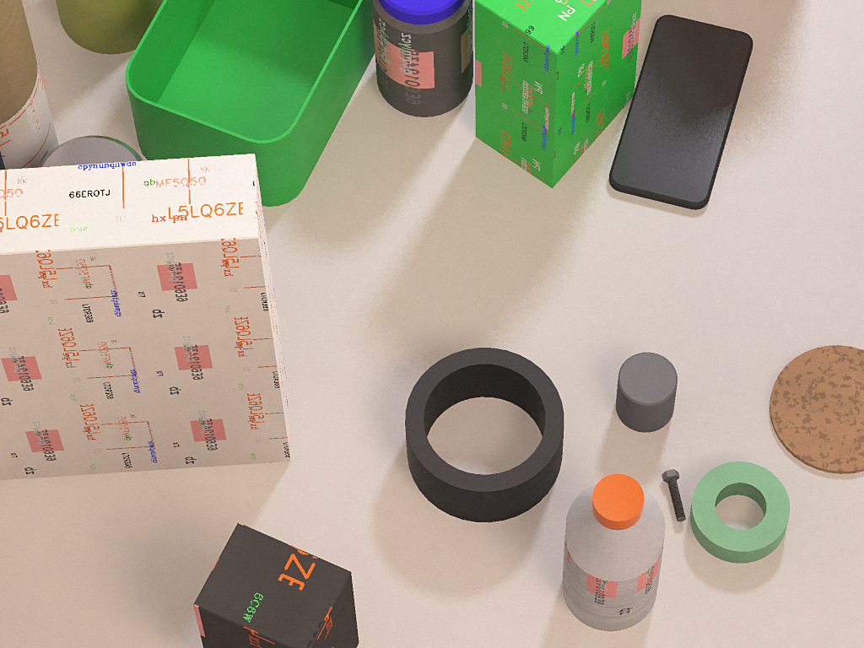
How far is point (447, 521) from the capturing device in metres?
1.845

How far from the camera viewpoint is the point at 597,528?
171.3 cm

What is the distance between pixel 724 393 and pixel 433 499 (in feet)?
0.662

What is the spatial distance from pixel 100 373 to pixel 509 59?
0.334 meters

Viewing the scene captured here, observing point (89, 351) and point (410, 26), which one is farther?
point (410, 26)

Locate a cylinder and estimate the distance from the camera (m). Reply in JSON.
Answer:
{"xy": [646, 391], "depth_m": 1.837}

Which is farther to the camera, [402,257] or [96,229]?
[402,257]

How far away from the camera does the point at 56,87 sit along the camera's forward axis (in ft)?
6.548

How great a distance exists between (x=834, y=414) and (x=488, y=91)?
0.305m

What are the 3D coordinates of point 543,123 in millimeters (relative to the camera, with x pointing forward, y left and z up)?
(1888, -72, 129)

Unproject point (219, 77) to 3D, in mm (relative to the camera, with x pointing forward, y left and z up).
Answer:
(1993, 144, 168)

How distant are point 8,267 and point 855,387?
573 mm

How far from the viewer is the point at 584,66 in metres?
1.860

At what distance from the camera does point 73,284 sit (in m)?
1.636

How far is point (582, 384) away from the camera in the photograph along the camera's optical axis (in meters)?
1.887

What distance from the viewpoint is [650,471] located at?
6.096ft

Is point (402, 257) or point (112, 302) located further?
point (402, 257)

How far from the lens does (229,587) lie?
1.701 m
